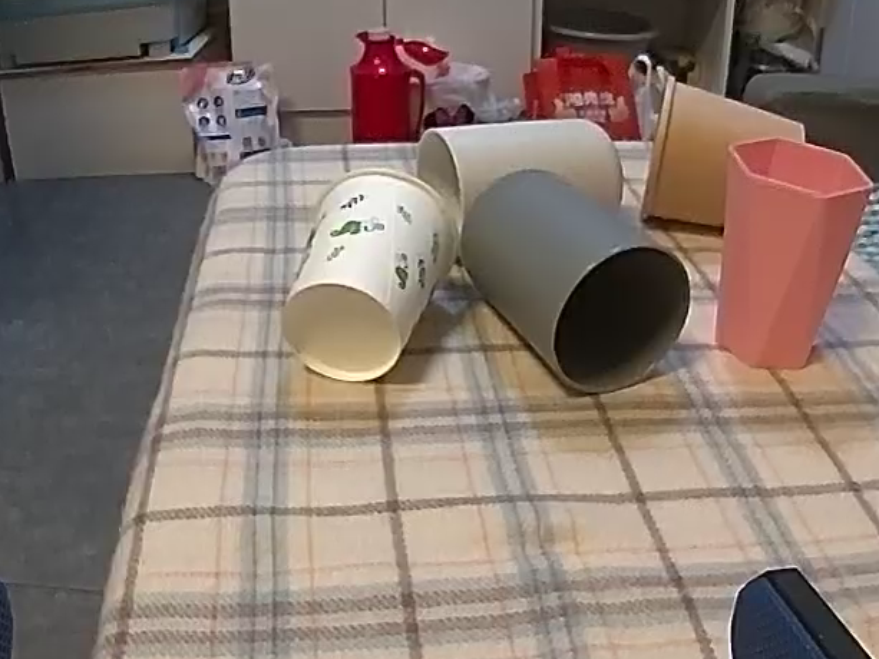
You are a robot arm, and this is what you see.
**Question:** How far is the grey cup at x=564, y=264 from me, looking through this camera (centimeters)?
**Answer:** 35 cm

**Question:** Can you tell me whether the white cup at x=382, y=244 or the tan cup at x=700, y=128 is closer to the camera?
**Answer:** The white cup

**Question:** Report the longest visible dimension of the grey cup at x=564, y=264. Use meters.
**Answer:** 0.11 m

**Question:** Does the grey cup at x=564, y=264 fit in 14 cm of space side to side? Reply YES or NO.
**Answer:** YES

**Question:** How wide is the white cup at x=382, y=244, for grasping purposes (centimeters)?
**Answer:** 6 cm

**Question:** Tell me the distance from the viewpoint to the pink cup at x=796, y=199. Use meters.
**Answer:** 0.34 m

